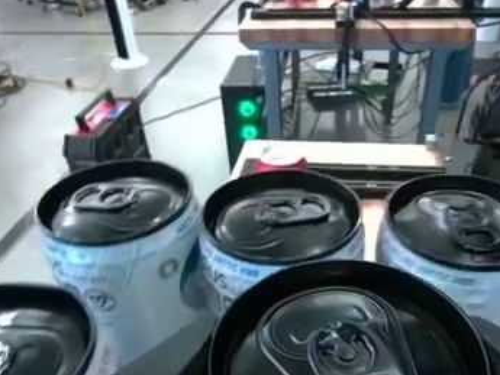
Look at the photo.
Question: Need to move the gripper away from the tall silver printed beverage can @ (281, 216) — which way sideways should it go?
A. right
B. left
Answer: A

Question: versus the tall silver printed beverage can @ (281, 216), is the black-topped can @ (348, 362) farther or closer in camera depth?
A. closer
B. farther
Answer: A

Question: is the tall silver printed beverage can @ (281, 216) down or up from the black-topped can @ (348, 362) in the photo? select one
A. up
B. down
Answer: A

